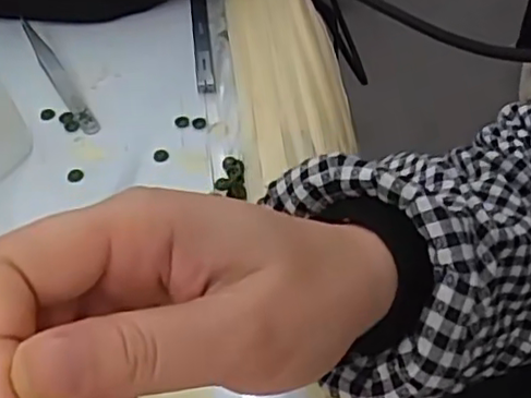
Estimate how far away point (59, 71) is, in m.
0.429
